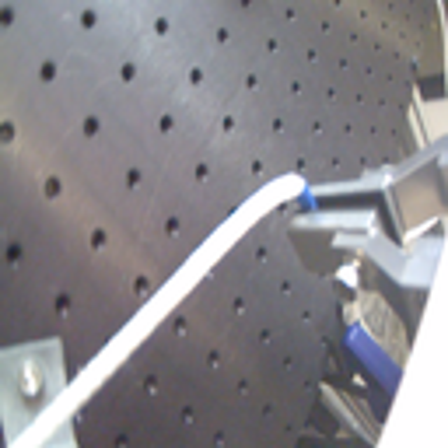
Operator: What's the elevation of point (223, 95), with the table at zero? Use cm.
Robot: 0.0 cm
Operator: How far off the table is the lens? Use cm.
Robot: 14.7 cm
